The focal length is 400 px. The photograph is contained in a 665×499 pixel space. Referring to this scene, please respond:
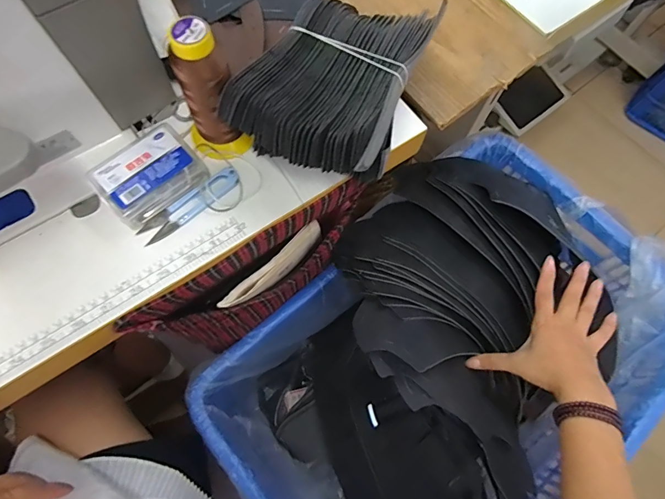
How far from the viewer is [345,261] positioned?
1.580 ft

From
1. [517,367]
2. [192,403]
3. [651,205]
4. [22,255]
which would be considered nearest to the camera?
[22,255]

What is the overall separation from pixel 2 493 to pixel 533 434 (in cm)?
67.2

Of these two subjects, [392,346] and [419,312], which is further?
[419,312]

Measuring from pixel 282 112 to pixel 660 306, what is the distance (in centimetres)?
57.8

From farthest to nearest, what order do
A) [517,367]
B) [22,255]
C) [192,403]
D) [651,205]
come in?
[651,205], [192,403], [517,367], [22,255]

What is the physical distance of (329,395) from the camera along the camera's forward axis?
0.589 metres

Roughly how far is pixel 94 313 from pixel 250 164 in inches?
7.35

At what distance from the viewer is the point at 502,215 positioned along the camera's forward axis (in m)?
0.515

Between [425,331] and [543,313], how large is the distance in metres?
0.129

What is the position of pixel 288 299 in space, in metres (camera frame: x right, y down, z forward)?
(-0.058, 0.065, 0.526)

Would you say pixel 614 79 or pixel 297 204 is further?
pixel 614 79

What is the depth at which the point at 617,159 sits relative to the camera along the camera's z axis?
1.329m

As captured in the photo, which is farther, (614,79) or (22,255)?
(614,79)

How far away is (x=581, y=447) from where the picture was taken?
0.339 meters

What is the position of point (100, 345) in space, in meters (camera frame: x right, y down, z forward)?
(-0.202, 0.083, 0.348)

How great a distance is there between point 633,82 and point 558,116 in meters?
0.244

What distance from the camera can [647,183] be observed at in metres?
1.278

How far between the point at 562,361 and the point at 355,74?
0.338m

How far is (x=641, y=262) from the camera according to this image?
542 mm

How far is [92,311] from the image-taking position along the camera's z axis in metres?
0.332

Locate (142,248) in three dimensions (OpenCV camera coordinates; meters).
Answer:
(-0.168, -0.001, 0.353)

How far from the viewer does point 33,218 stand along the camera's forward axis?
35.6 cm
